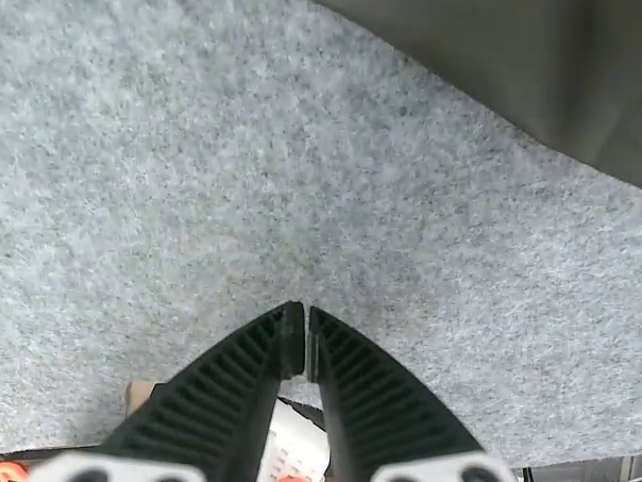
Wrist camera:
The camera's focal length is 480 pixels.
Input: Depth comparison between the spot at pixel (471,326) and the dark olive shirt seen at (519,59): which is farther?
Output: the spot at pixel (471,326)
